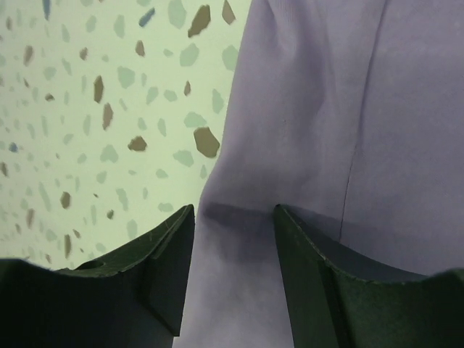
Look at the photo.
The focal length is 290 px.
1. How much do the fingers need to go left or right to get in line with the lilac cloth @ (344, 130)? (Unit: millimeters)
51 millimeters right
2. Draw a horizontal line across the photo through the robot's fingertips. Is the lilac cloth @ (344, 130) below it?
no
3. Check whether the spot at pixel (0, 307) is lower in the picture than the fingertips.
yes
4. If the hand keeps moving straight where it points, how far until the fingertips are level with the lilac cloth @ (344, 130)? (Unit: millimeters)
21 millimeters
